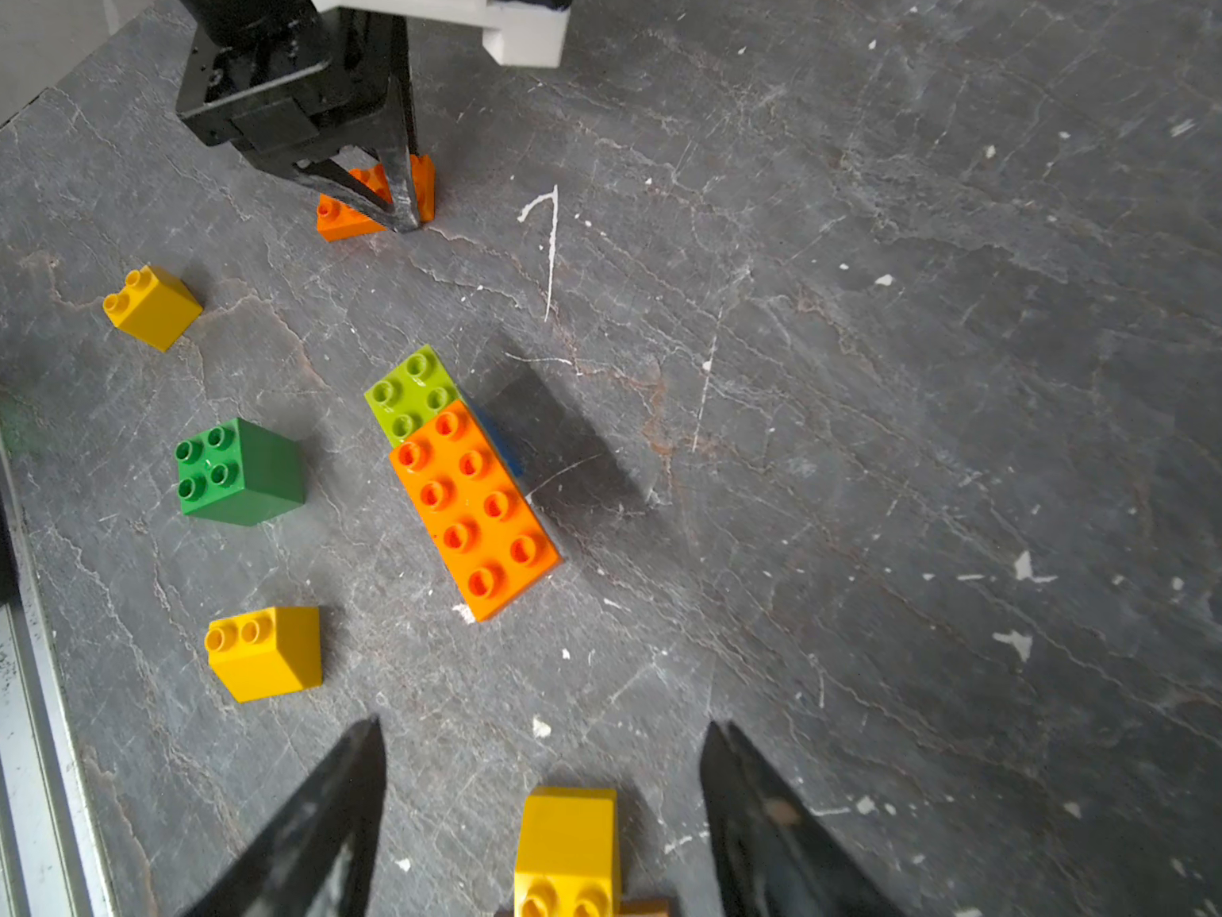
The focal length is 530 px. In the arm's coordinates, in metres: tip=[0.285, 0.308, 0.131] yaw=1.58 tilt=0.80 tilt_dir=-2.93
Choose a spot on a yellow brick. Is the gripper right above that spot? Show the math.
Yellow brick: pixel (567, 838)
Spot straight below the gripper: (615, 682)
Error right in the image: about -0.015 m
Error up in the image: about -0.044 m
Image right, in the arm's axes = (cos(yaw), sin(yaw)) = (cos(1.58), sin(1.58)) = (-0.009, 1.000)
Image up, in the arm's axes = (-sin(yaw), cos(yaw)) = (-1.000, -0.009)
Move = error right * image right + error up * image up = -0.015 * (-0.009, 1.000) + (-0.044) * (-1.000, -0.009) = (0.044, -0.015) m
Goal = tip + move = (0.285, 0.308) + (0.044, -0.015) = (0.329, 0.293) m
Distance to move = sqrt(0.044^2 + (-0.015)^2) = 0.046 m
Lined up (within 0.02 m)? 0.046 >= 0.02, so no
